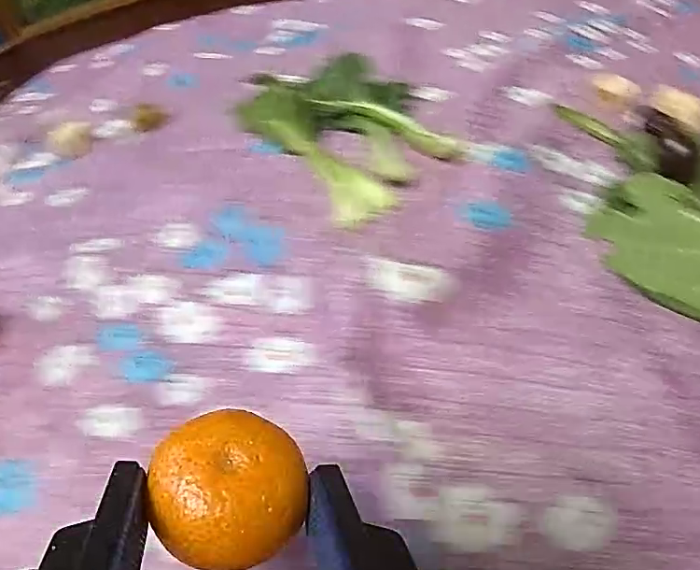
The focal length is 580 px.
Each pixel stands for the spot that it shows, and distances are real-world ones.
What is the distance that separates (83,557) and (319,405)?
12.5 cm

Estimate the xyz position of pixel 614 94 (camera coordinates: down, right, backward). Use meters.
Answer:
(-0.117, 0.170, -0.318)

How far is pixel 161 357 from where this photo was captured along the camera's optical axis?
0.747 feet

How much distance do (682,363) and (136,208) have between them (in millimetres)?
297

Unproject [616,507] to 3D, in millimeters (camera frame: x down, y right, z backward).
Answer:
(64, 85, -153)

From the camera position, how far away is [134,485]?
10.1cm

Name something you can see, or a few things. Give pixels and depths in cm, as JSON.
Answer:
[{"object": "dark fruit", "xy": [674, 148], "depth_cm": 25.5}, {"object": "purple flowered tablecloth", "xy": [417, 358], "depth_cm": 20.1}, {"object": "orange", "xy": [228, 491], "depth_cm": 10.3}]

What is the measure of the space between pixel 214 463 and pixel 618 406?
0.462 feet

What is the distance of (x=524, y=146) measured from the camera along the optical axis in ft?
0.984

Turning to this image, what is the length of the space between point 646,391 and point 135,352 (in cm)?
20.5

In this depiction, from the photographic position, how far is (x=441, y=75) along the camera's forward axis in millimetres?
397

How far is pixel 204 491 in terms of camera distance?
0.102 metres

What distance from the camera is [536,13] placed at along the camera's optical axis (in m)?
0.485

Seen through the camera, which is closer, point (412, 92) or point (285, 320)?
point (285, 320)

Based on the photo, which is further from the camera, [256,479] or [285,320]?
[285,320]

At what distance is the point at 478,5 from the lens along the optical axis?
1.680 ft

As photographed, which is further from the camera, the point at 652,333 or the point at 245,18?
the point at 245,18

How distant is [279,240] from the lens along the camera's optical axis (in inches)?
10.50
